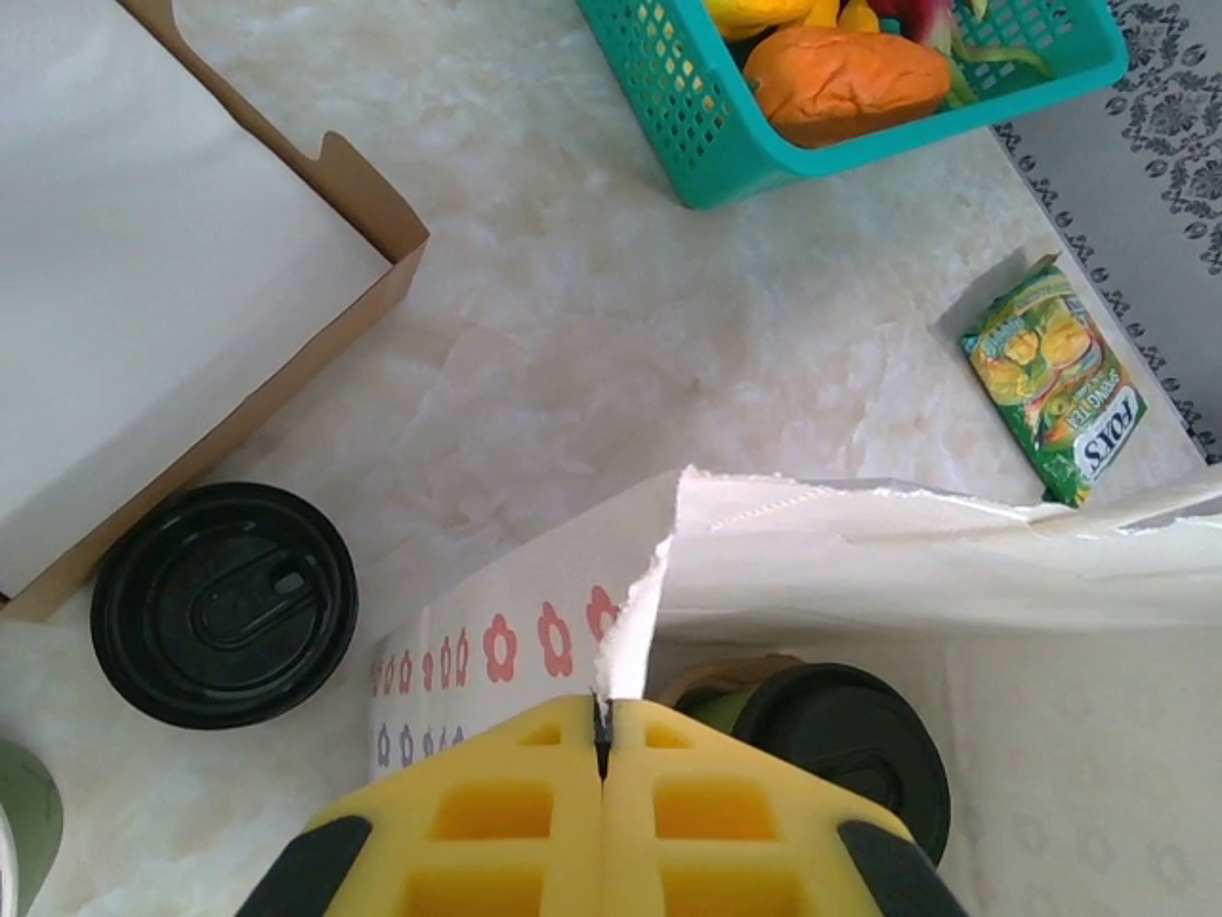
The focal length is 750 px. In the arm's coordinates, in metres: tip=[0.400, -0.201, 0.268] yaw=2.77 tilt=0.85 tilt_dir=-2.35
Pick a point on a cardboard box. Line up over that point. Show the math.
Cardboard box: at (340, 176)
Spot straight below the gripper: (353, 707)
Gap right in the picture ≈ -0.034 m
Gap up in the picture ≈ 0.221 m
Picture right, in the arm's axes = (cos(yaw), sin(yaw)) = (cos(2.77), sin(2.77)) = (-0.932, 0.363)
Picture up, in the arm's axes = (-sin(yaw), cos(yaw)) = (-0.363, -0.932)
Move = gap right · picture right + gap up · picture up = -0.034 · (-0.932, 0.363) + 0.221 · (-0.363, -0.932) = (-0.049, -0.218) m
Target = tip + move = (0.400, -0.201) + (-0.049, -0.218) = (0.351, -0.419) m
Length of the move = √((-0.049)² + (-0.218)²) = 0.223 m
Lined up before moving (within 0.02 m)? 0.223 ≥ 0.02, so no
